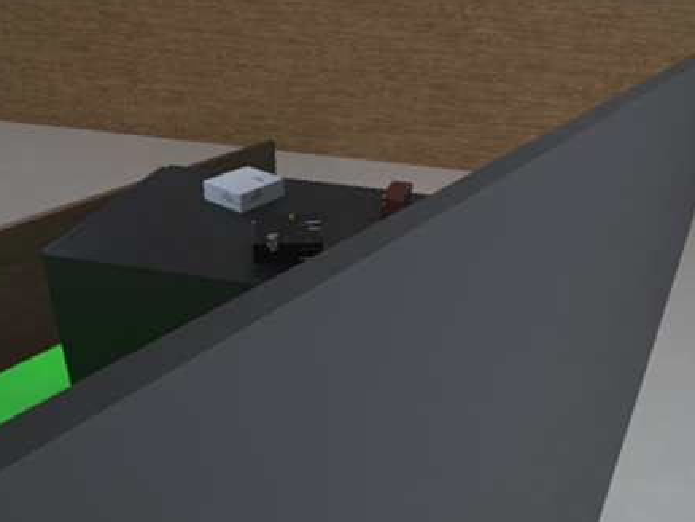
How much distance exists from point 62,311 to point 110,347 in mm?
73

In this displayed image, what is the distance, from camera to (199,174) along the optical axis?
3.450 feet

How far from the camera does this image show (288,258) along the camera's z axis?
0.80 metres

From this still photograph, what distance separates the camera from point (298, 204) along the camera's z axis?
0.96 meters

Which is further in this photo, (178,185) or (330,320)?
(178,185)

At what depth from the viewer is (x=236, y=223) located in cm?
89.4

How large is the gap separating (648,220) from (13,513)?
2.751 feet

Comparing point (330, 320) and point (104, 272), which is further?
point (104, 272)

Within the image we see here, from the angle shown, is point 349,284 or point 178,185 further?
point 178,185

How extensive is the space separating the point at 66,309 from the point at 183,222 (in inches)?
7.19

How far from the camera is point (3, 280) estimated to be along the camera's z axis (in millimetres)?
1306

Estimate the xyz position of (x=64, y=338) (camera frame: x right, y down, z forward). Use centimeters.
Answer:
(-36.1, 9.9, 85.8)

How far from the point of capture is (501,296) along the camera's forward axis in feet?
1.66

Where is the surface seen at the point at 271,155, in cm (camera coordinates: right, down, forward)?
(-20.4, -28.2, 180.0)

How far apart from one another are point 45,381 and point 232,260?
554 mm

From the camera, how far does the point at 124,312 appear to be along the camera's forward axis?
816mm

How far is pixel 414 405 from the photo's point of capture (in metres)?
0.44
